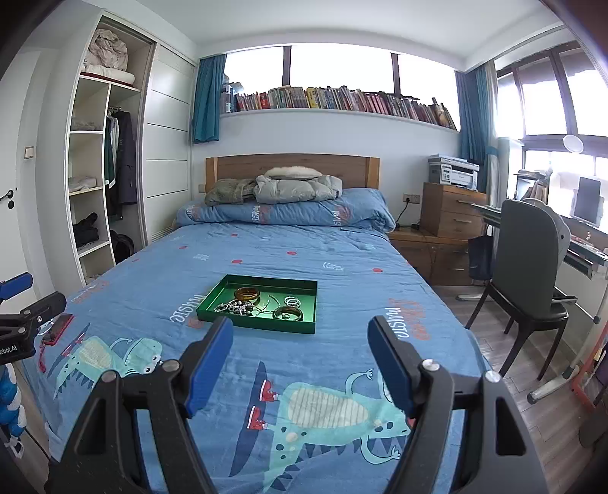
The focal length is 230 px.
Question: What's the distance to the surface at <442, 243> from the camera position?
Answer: Around 1.62 metres

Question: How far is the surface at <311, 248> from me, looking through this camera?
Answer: Around 1.12 metres

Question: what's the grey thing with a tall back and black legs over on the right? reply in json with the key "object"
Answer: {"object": "chair"}

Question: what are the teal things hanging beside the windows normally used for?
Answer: they're curtains, used to block light and give privacy.

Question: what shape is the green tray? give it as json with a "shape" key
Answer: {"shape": "rectangle"}

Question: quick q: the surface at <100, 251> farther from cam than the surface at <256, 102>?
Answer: No

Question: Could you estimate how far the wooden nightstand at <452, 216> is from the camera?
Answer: Around 1.56 metres

